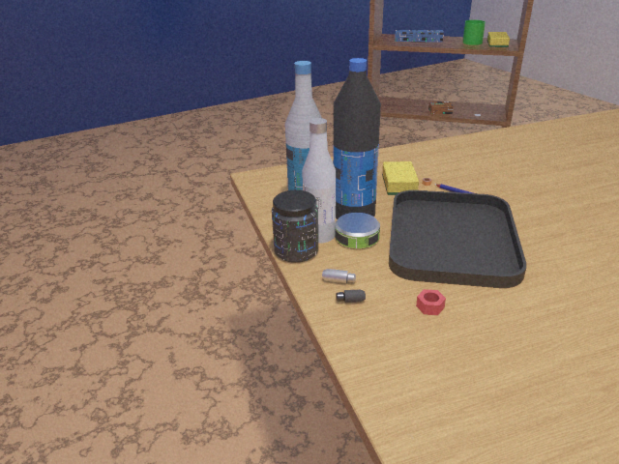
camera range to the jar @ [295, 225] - 916 millimeters
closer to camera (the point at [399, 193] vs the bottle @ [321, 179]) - The bottle @ [321, 179]
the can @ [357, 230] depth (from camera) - 985 millimeters
